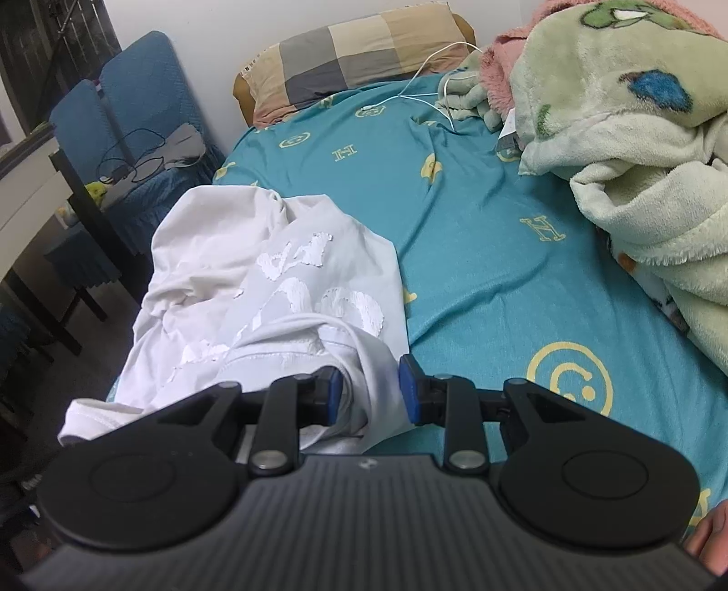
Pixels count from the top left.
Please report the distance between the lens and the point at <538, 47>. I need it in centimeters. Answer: 29.5
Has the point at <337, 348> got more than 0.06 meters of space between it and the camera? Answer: yes
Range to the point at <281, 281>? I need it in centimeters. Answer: 28.6
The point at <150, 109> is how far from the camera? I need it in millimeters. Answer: 1021
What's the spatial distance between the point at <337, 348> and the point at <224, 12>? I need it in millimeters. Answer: 1355
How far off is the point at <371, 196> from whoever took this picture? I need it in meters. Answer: 0.455
